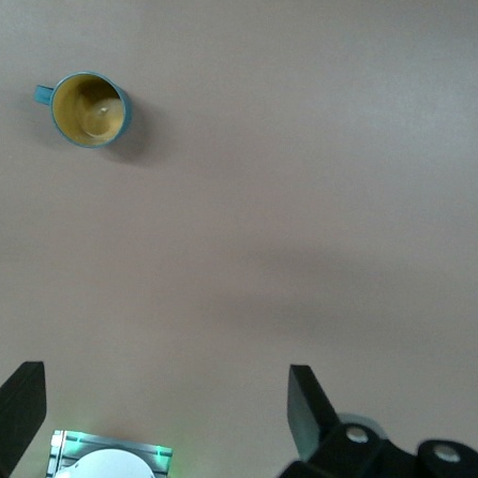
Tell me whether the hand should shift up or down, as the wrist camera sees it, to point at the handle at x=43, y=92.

Up.

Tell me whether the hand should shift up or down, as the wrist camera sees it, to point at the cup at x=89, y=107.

Up.

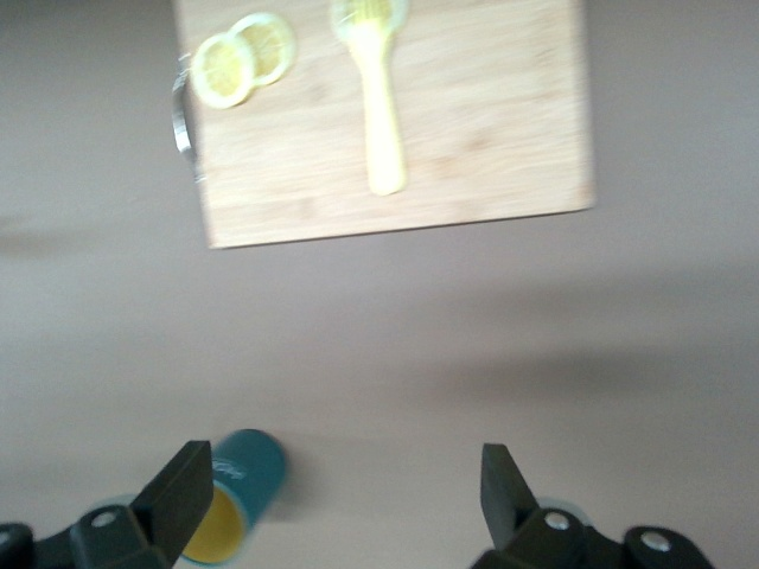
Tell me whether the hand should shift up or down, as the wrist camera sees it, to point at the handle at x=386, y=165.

Up.

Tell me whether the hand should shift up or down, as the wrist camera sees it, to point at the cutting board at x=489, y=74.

Up.

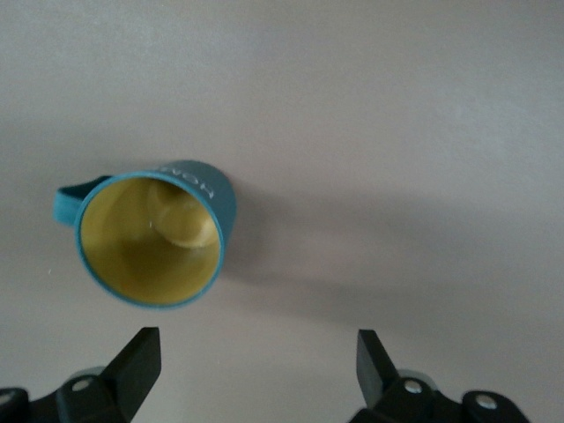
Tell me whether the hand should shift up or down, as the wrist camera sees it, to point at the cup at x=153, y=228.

Up.

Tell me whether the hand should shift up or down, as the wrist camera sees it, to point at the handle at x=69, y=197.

Up.

